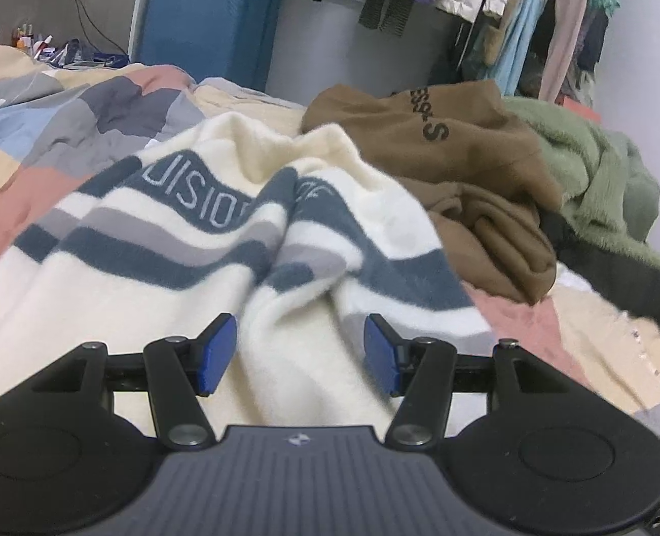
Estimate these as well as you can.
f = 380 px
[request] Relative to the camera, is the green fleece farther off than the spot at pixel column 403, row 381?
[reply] yes
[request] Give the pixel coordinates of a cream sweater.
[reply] column 181, row 301
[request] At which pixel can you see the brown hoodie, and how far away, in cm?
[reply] column 464, row 169, 55.9 centimetres
